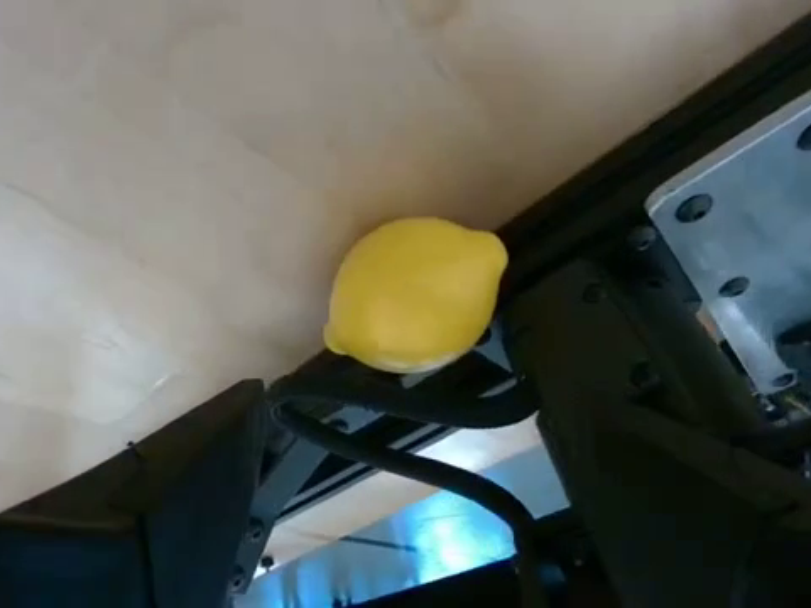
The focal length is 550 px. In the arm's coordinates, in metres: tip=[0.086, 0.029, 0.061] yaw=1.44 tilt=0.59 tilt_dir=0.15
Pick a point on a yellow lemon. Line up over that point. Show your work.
Yellow lemon: at (416, 281)
Spot straight below the gripper: (340, 152)
Offset right in the image ≈ 0.015 m
Offset up in the image ≈ -0.022 m
Image right, in the arm's axes = (cos(yaw), sin(yaw)) = (cos(1.44), sin(1.44)) = (0.130, 0.991)
Image up, in the arm's axes = (-sin(yaw), cos(yaw)) = (-0.991, 0.130)
Move = offset right × image right + offset up × image up = 0.015 × (0.130, 0.991) + (-0.022) × (-0.991, 0.130) = (0.024, 0.012) m
Goal = tip + move = (0.086, 0.029) + (0.024, 0.012) = (0.110, 0.041) m
Distance to move = √(0.024² + 0.012²) = 0.027 m
Already lined up (within 0.02 m)? 0.027 ≥ 0.02, so no
